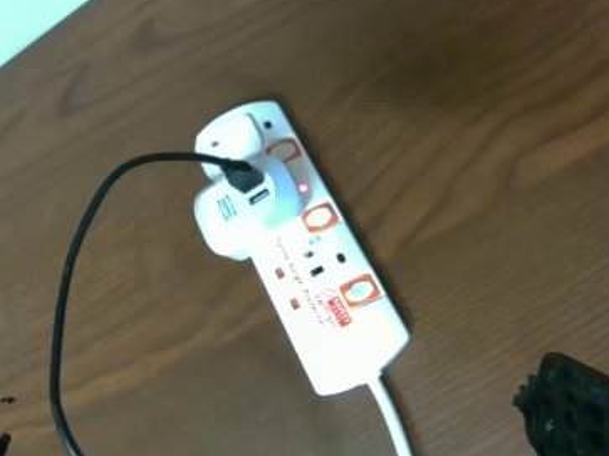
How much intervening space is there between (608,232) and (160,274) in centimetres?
29.6

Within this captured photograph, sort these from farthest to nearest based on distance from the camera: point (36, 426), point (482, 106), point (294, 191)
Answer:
point (36, 426)
point (482, 106)
point (294, 191)

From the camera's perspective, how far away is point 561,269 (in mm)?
339

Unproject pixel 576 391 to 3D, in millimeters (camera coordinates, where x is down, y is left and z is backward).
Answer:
(24, -40, -87)

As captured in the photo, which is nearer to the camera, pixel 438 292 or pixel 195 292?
pixel 438 292

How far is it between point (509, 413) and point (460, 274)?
0.275ft

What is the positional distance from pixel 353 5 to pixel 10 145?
1.100 ft

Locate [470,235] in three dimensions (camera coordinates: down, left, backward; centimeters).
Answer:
(0.5, -10.2, -35.7)

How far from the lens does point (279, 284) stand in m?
0.357

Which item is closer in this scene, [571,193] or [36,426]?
[571,193]

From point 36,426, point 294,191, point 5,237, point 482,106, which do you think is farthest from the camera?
point 5,237

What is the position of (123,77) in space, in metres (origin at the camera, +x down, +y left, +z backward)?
(-0.134, 0.162, -0.466)

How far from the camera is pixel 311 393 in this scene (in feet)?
1.182

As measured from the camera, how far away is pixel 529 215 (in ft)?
1.148

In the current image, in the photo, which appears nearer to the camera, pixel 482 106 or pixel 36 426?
pixel 482 106

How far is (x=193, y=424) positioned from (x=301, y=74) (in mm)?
269

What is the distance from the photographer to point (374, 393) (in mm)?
339

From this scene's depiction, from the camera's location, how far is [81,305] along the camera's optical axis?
42.4cm

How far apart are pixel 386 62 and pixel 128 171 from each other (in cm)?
22.1

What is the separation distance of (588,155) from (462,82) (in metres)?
0.089

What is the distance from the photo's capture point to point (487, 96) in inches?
14.71

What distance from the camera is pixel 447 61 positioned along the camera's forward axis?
1.270ft

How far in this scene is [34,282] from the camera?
1.453 feet
